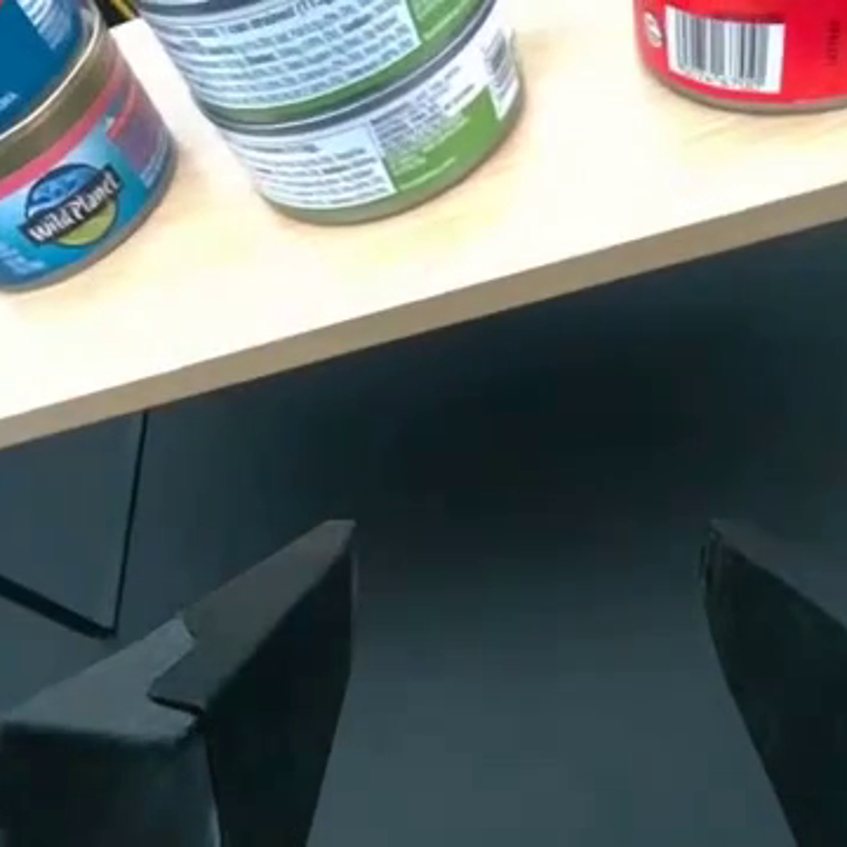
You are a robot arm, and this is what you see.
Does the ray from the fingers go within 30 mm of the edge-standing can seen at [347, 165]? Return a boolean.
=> False
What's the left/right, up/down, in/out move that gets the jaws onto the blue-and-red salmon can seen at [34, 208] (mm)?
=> Looks like 127 mm to the left, 42 mm up and 123 mm forward.
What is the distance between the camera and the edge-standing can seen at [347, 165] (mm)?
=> Its depth is about 189 mm.
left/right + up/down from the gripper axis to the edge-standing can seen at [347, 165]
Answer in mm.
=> In gripper coordinates, pointing the fingers straight at the edge-standing can seen at [347, 165] calls for a shift of 36 mm to the left and 53 mm up.
